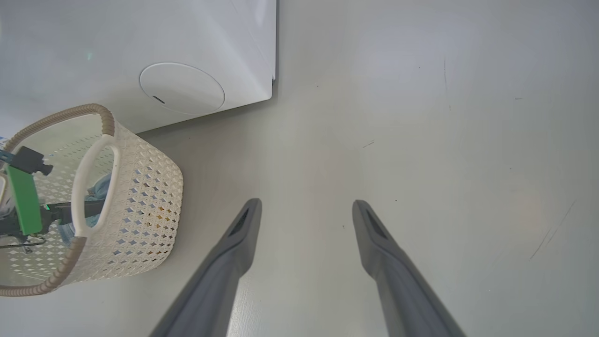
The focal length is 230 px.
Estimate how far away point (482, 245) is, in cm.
21.9
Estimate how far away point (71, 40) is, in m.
0.22
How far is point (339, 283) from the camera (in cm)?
24.8
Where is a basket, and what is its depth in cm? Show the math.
Location: (117, 248)
Edge pixels: (89, 280), (95, 104)
Apparent span = sqrt((95 - 89)**2 + (280 - 104)**2) = 176 px
Physical span ~ 19.8 cm
Distance = focal length * physical span / apparent span = 230 * 19.8 / 176 = 25.9 cm
